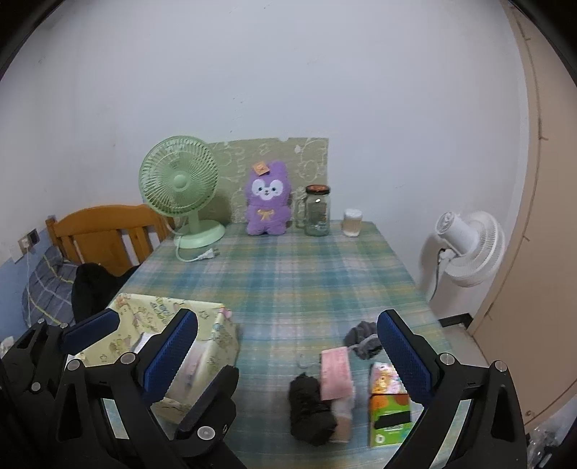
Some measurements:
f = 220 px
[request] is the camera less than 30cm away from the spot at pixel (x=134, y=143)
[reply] no
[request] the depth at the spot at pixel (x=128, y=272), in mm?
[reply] Depth: 816mm.
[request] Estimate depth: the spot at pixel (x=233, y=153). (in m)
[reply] Approximately 0.637m.
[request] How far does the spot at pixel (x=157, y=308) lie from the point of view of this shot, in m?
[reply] It's 0.281m away.
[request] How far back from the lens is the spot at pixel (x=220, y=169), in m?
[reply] 0.662m.
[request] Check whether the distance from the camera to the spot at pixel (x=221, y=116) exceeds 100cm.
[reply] no
